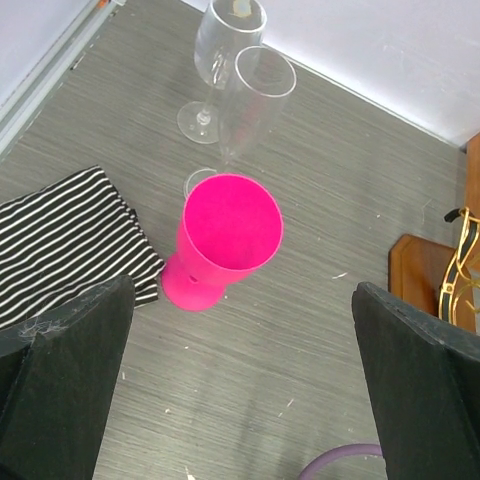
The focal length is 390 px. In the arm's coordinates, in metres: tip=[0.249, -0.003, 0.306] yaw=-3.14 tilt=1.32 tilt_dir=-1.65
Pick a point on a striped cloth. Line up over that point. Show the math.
Striped cloth: pixel (6, 264)
Spot straight below the gripper: (159, 369)
Offset right in the image ≈ -0.161 m
Offset up in the image ≈ 0.091 m
Image right, in the arm's axes = (cos(yaw), sin(yaw)) = (cos(-3.14), sin(-3.14)) = (-1.000, -0.002)
Image up, in the arm's axes = (-sin(yaw), cos(yaw)) = (0.002, -1.000)
Move = offset right * image right + offset up * image up = -0.161 * (-1.000, -0.002) + 0.091 * (0.002, -1.000) = (0.161, -0.091) m
Goal = tip + move = (0.249, -0.003) + (0.161, -0.091) = (0.410, -0.094) m
Distance to move = sqrt(0.161^2 + (-0.091)^2) = 0.185 m
Lined up already (within 0.02 m)? 0.185 >= 0.02, so no
